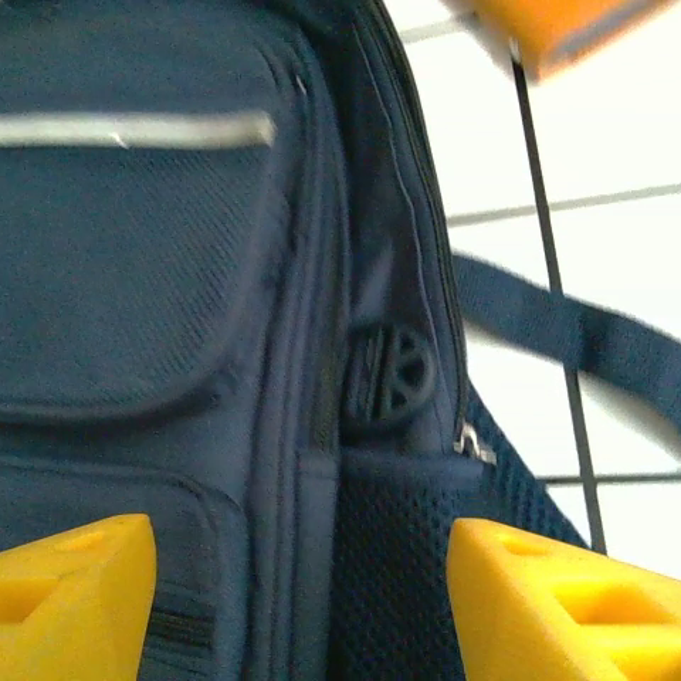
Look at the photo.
From the viewpoint of someone facing the lens, which side is the grey strip @ <54, 131> on when compared to the round dark fitting @ <388, 378>, right or left?

right

Which way would you flick the round dark fitting @ <388, 378>, right or left from the camera's view, to shrink its gap to the strap @ <593, 348>?

right

As the wrist camera sees it, which direction, left or right, brings the gripper toward contact with the grey strip @ <54, 131>?

left

